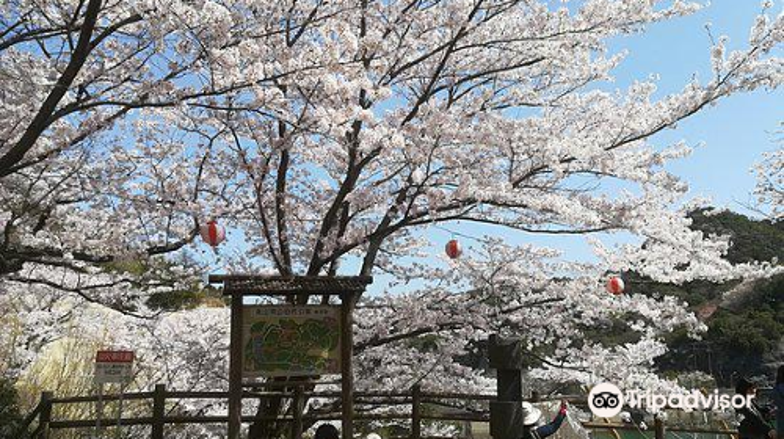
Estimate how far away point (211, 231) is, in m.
6.89
